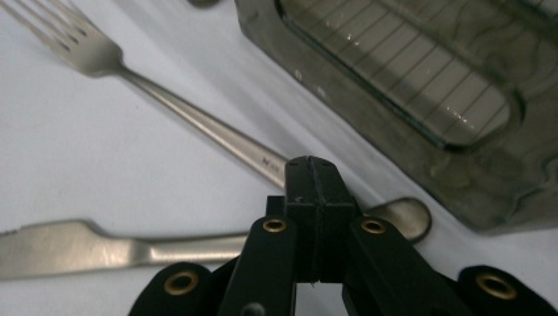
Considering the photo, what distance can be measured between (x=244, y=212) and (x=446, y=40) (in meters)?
0.09

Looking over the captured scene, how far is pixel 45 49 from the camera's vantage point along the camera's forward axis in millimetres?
153

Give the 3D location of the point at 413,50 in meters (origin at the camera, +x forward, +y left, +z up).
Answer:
(0.142, -0.067, 0.053)

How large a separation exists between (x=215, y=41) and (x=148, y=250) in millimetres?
106

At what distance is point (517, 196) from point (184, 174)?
11.7 cm

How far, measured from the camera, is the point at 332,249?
7.4 cm

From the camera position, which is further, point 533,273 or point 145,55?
point 145,55

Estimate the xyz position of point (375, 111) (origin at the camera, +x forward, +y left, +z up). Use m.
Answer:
(0.104, -0.035, 0.017)

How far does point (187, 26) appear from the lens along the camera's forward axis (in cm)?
15.4

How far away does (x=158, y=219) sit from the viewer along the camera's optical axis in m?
0.12

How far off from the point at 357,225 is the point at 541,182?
0.05 meters

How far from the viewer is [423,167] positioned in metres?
0.11

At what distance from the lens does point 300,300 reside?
0.10 m

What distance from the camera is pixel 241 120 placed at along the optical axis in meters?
0.13

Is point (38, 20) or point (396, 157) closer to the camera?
point (396, 157)

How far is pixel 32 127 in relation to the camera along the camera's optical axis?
0.14 m

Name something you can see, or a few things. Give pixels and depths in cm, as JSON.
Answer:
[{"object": "fork", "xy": [198, 119], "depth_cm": 13.2}]

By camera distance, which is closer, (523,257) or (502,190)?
(502,190)
